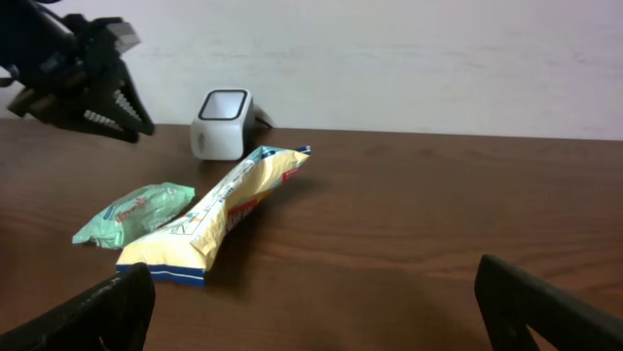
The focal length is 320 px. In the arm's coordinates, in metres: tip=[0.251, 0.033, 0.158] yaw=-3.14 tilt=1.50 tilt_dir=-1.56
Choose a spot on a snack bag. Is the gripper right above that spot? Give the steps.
Snack bag: pixel (176, 250)
Spot straight below the gripper: below the image
Gap right in the image ≈ -0.111 m
Gap up in the image ≈ 0.126 m
Image right, in the arm's axes = (cos(yaw), sin(yaw)) = (cos(-3.14), sin(-3.14)) = (-1.000, -0.002)
Image up, in the arm's axes = (-sin(yaw), cos(yaw)) = (0.002, -1.000)
Move = gap right × image right + gap up × image up = -0.111 × (-1.000, -0.002) + 0.126 × (0.002, -1.000) = (0.111, -0.126) m
Goal = tip + move = (0.251, 0.033) + (0.111, -0.126) = (0.362, -0.093) m
Distance to move = √(0.111² + (-0.126)²) = 0.168 m
Lined up (within 0.02 m)? 0.168 ≥ 0.02, so no
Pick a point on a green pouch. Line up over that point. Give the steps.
Green pouch: pixel (146, 209)
Spot straight below the gripper: below the image
Gap right in the image ≈ -0.194 m
Gap up in the image ≈ 0.229 m
Image right, in the arm's axes = (cos(yaw), sin(yaw)) = (cos(-3.14), sin(-3.14)) = (-1.000, -0.002)
Image up, in the arm's axes = (-sin(yaw), cos(yaw)) = (0.002, -1.000)
Move = gap right × image right + gap up × image up = -0.194 × (-1.000, -0.002) + 0.229 × (0.002, -1.000) = (0.194, -0.229) m
Goal = tip + move = (0.251, 0.033) + (0.194, -0.229) = (0.445, -0.196) m
Distance to move = √(0.194² + (-0.229)²) = 0.300 m
Lined up before the move (within 0.02 m)? 0.300 ≥ 0.02, so no
